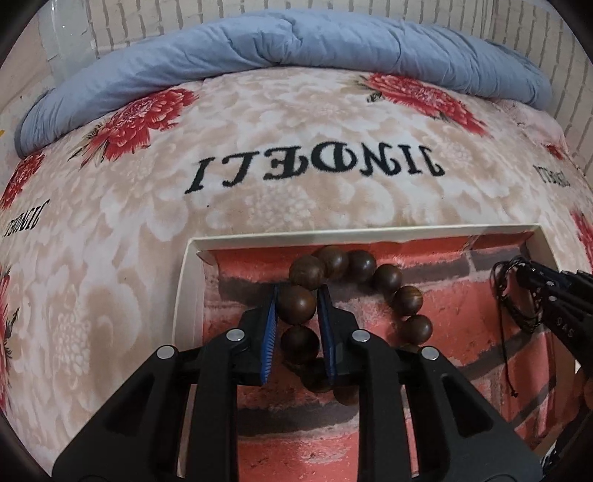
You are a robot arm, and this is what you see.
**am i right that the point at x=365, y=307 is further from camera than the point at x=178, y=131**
No.

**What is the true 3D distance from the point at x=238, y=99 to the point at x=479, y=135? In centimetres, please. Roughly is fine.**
42 centimetres.

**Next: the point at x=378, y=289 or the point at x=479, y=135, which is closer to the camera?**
The point at x=378, y=289.

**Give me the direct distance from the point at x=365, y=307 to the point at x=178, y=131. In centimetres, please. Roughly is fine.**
31 centimetres.

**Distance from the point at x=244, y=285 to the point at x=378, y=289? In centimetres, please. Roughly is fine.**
9 centimetres.

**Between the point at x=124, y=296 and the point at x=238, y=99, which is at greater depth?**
The point at x=238, y=99.

